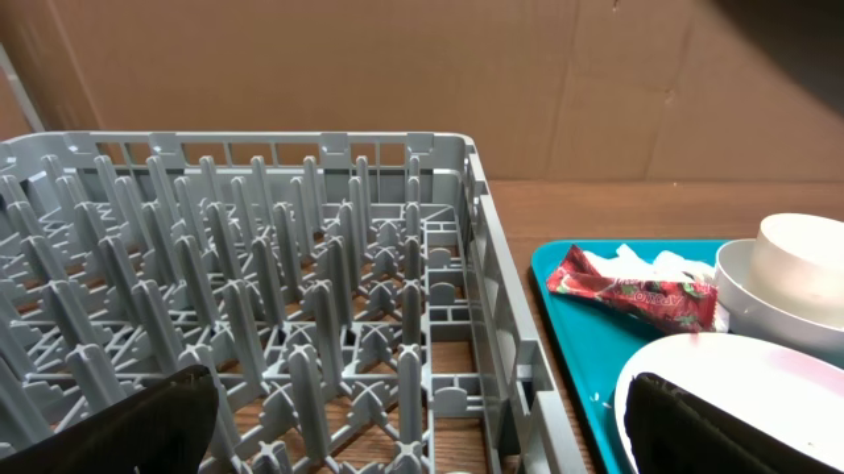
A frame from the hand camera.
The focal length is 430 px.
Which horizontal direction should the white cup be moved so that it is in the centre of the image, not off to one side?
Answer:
Left.
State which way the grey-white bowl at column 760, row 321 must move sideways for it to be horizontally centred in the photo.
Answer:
Left.
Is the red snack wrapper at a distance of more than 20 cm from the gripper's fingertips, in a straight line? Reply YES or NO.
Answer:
YES.
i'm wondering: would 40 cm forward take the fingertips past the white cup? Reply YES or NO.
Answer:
YES.
